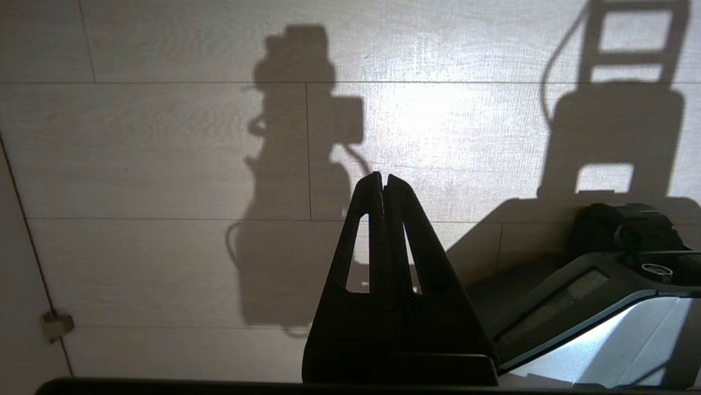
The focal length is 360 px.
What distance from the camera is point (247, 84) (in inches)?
19.12

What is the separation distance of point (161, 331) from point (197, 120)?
0.376 meters

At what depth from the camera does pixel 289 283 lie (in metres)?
0.576

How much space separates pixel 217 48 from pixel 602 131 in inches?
21.09

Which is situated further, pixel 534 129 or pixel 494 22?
pixel 534 129

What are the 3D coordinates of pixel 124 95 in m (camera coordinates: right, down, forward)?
(-0.317, -0.146, 0.495)

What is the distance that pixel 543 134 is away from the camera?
494mm

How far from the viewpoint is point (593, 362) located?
0.310 m

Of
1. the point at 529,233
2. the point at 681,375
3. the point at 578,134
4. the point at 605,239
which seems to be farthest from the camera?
the point at 529,233

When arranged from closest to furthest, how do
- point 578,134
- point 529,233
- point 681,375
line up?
1. point 681,375
2. point 578,134
3. point 529,233

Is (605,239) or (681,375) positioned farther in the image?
(605,239)

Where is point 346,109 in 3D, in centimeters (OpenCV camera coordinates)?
(-0.7, -12.5, 49.2)

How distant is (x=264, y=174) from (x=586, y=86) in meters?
0.457

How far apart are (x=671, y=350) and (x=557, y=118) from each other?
304mm

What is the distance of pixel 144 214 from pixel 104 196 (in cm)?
6.4

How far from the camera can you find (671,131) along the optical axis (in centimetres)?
48.8

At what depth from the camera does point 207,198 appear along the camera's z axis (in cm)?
53.7

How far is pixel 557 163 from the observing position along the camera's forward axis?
50.5 cm

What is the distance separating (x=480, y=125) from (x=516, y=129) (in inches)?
1.99

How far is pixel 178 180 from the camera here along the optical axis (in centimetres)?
53.0

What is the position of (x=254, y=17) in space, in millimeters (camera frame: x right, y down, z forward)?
(-125, -236, 460)

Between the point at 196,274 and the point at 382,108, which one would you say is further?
the point at 196,274

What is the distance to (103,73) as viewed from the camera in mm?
487
